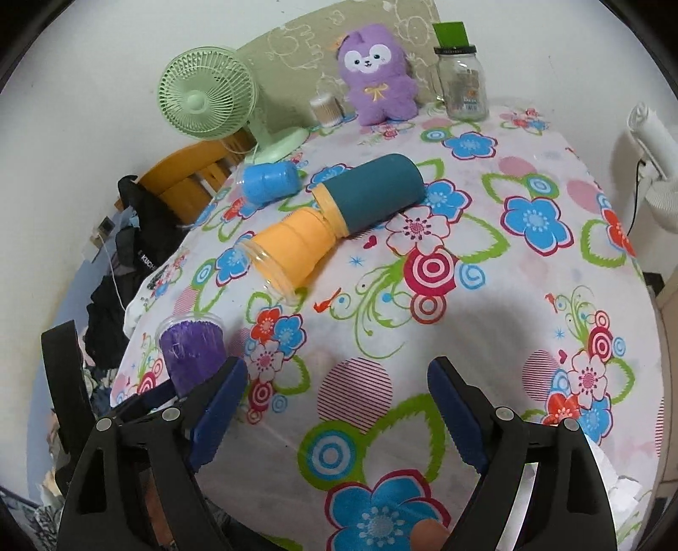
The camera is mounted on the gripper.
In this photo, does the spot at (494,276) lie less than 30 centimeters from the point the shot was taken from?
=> Yes
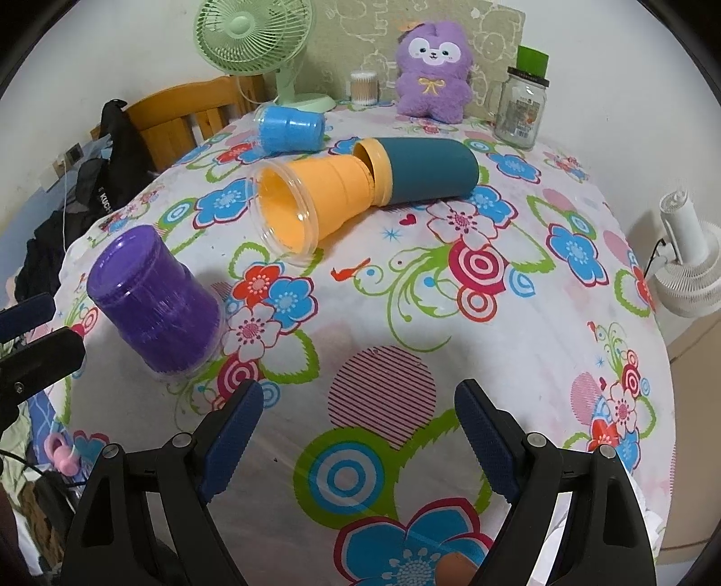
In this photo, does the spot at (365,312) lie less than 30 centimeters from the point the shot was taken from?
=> Yes
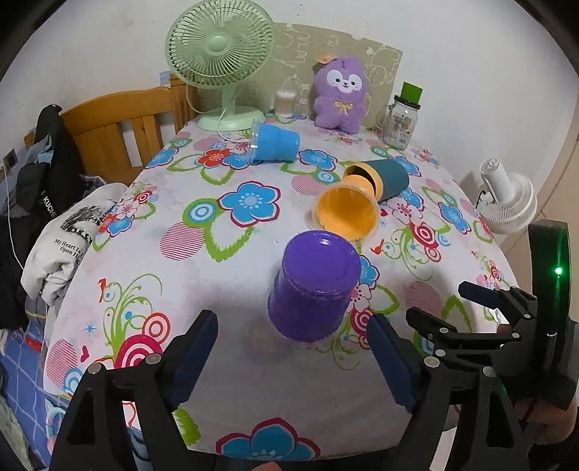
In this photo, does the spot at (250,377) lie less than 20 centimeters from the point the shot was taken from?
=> Yes
